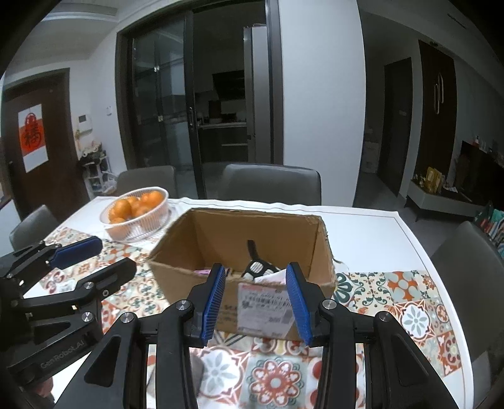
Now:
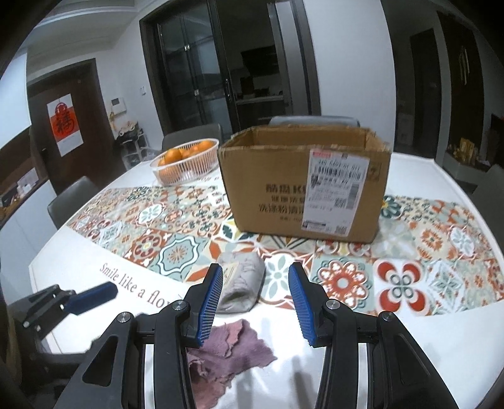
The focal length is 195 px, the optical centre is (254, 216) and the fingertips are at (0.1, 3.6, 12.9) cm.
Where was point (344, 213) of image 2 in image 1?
[279, 325]
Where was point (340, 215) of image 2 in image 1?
[275, 326]
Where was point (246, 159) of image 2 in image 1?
[176, 278]
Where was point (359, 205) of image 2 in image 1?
[295, 322]
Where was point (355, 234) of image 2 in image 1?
[292, 337]
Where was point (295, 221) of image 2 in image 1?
[231, 325]
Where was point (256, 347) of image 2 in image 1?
out of view
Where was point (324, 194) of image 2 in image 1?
[257, 313]
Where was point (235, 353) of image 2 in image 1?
out of view
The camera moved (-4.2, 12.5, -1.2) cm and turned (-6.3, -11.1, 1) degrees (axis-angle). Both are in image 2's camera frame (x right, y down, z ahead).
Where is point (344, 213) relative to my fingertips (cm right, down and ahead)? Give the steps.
In image 1: (279, 325)
Lens distortion: too large to triangulate
Estimated depth ≈ 24.7 cm
Right of the camera ≈ 12.2 cm
Down from the camera ≈ -0.5 cm
Offset = (right, down, depth) − fingertips = (12.2, -0.5, 24.7) − (0.1, 3.6, 12.9) = (12.1, -4.1, 11.8) cm
Between the fingers? no
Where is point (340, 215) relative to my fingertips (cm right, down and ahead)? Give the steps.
In image 1: (275, 326)
Lens distortion: too large to triangulate
Estimated depth ≈ 25.1 cm
Right of the camera ≈ 11.9 cm
Down from the camera ≈ -0.2 cm
Offset = (right, down, depth) − fingertips = (11.9, -0.2, 25.1) − (0.1, 3.6, 12.9) = (11.8, -3.8, 12.2) cm
Between the fingers? no
